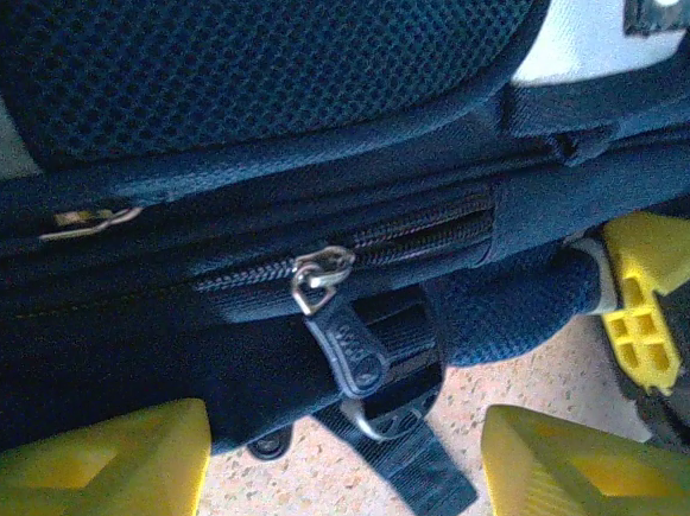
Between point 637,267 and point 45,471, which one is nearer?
point 45,471

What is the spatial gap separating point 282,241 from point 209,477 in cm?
8.6

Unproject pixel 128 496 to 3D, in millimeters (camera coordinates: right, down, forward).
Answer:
(-29, 33, 62)

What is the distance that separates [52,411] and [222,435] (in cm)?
3.1

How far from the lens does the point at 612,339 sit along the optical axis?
0.190 metres

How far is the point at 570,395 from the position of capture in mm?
219

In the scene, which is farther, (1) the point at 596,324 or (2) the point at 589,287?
(1) the point at 596,324

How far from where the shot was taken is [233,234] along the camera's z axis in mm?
88

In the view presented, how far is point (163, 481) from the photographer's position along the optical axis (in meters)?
0.073

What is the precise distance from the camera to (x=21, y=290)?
77mm

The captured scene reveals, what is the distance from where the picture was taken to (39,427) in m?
0.081

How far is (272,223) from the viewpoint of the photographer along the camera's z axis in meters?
0.091

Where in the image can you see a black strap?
[416,467]

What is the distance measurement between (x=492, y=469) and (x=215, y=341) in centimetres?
6.1

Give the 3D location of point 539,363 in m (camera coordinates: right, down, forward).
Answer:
(0.085, 0.046, 0.203)

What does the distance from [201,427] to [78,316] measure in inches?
1.21

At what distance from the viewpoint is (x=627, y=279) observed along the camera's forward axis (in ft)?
0.550

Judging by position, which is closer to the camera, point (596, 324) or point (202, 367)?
point (202, 367)
